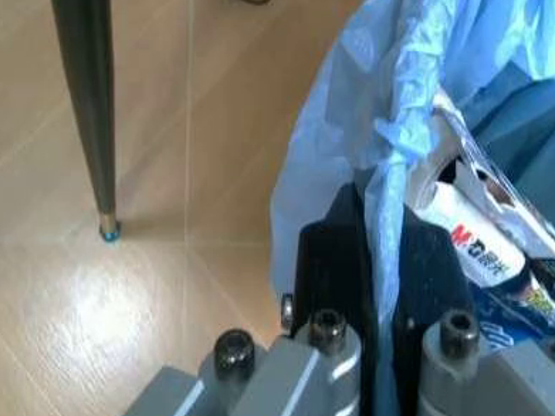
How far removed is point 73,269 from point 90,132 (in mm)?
326

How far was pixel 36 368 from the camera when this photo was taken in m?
0.77

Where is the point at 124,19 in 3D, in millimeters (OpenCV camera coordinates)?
(-282, -265, 903)

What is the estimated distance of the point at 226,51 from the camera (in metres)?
0.93

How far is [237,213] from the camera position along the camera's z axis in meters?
0.87

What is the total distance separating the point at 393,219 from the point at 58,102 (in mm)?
857

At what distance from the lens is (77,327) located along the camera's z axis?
0.79 m

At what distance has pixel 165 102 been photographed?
2.906 ft

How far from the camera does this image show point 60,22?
408mm

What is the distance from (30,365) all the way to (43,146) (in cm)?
27.1

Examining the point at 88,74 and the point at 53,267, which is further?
the point at 53,267

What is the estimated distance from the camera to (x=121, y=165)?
84.9 centimetres

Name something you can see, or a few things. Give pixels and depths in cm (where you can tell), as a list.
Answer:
- printed wrapper (518, 276)
- black table leg (77, 41): 42.3 cm

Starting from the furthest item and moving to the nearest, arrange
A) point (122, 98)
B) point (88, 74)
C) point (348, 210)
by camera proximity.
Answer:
point (122, 98) > point (88, 74) > point (348, 210)

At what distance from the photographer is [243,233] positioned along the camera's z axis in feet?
2.83

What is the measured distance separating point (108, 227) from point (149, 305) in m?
0.12

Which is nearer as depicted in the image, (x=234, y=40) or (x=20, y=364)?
(x=20, y=364)

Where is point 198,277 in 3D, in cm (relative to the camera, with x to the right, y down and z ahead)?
(-13.6, 9.2, 83.5)
